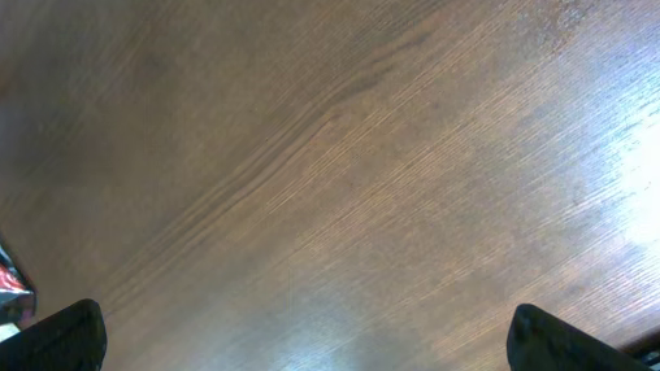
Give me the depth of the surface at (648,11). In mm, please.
303 mm or so.
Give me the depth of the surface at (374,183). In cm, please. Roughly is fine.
38 cm.
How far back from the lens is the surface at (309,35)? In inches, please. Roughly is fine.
Somewhere near 14 in.
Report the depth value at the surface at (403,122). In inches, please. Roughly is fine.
That's 14 in.
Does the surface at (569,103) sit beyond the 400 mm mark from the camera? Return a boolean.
false
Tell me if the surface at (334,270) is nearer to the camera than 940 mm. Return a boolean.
true
